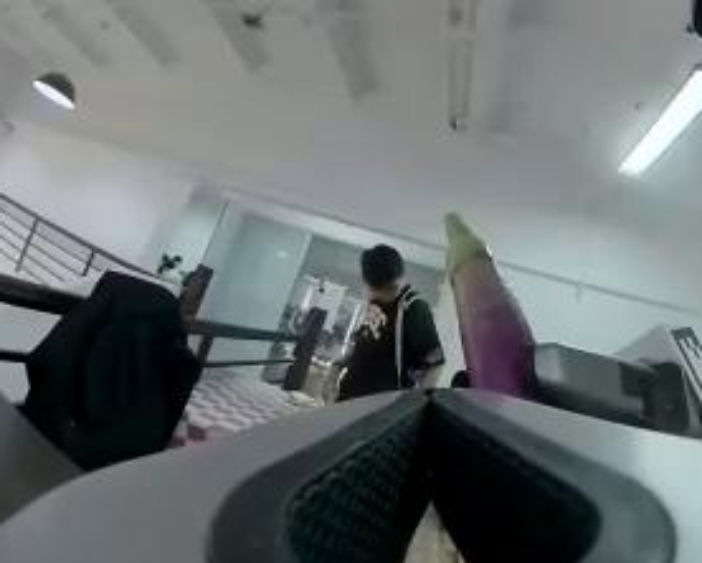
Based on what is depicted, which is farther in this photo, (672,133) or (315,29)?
(315,29)

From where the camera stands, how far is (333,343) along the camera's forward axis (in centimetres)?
503.9

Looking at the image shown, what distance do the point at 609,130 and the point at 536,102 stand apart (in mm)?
710

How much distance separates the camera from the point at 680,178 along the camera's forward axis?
8.666 ft

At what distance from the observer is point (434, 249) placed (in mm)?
3521

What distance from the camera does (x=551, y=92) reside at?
2.558 meters

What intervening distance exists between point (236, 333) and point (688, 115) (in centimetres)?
290.7

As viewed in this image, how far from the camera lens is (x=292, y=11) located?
287.6 cm

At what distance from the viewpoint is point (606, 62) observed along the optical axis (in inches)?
78.65

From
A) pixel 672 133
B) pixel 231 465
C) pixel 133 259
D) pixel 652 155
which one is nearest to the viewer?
pixel 231 465

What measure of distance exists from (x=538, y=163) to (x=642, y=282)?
4.979 ft

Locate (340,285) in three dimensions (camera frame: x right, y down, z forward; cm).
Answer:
(-13.9, 5.5, 522.4)

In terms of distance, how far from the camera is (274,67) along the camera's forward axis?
398.7 cm

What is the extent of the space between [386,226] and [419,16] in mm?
1946

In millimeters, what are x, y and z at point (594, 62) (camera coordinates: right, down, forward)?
(1710, -1533, 2057)

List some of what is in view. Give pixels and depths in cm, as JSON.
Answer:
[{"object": "eggplant", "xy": [492, 315], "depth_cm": 20.4}]

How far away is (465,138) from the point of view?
354.4 centimetres

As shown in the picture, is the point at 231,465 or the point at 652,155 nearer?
the point at 231,465
